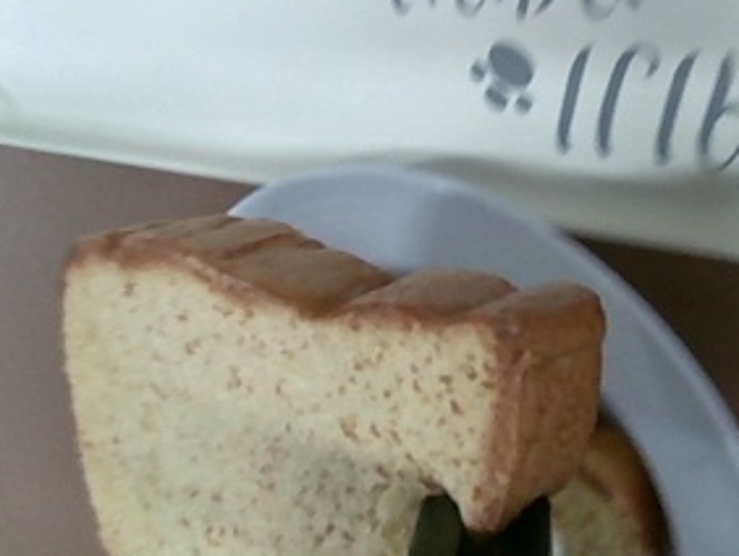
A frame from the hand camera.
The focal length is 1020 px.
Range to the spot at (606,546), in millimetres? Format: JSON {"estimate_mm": 264}
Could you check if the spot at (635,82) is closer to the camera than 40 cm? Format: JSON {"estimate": true}
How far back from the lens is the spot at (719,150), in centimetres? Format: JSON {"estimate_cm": 23.4}
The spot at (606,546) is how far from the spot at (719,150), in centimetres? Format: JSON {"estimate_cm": 10.7}
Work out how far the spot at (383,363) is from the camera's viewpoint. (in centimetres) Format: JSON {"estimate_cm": 15.5}
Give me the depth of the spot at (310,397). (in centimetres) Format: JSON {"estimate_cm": 16.6}
